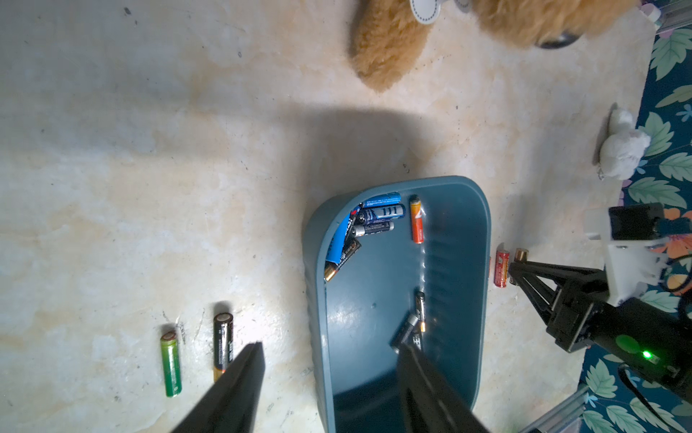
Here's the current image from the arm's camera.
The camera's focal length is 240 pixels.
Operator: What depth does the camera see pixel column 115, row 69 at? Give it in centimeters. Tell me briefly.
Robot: In this image, the depth of pixel column 115, row 69 is roughly 14.2 cm.
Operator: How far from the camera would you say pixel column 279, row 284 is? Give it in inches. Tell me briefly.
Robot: Pixel column 279, row 284 sits 8.1 in from the camera.
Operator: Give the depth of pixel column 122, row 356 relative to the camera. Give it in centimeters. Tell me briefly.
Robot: Along the camera's viewing axis, pixel column 122, row 356 is 16.5 cm out.
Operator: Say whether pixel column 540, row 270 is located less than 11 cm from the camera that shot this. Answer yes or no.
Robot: No.
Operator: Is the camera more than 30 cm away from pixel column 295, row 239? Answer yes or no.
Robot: No.
